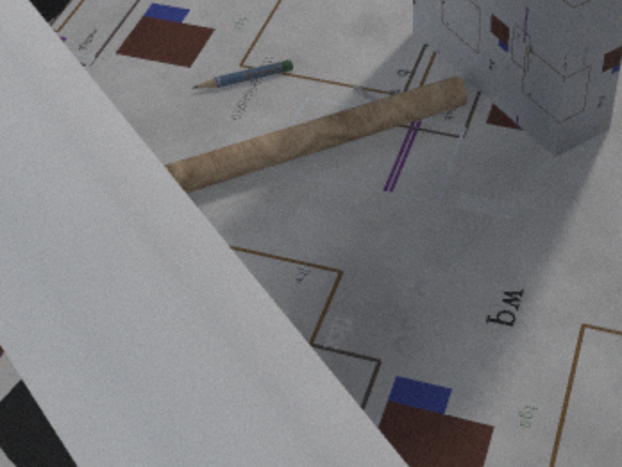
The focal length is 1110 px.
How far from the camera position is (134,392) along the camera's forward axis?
0.982 feet

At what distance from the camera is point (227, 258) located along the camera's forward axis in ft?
1.10

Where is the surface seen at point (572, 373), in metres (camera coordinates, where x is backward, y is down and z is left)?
(-0.718, 0.091, -0.171)

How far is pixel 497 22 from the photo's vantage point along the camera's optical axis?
836 mm

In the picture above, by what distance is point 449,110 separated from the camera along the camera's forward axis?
888mm

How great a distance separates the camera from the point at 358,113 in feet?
2.83

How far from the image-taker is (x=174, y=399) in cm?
29.4

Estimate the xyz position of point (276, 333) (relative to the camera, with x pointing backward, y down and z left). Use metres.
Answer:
(-0.313, 0.028, 0.010)

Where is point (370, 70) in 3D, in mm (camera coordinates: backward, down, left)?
(-935, -137, -50)

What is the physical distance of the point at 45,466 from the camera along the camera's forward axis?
22.72 inches

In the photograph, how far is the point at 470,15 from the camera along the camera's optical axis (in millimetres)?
866

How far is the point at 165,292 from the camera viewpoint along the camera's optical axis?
31.2cm
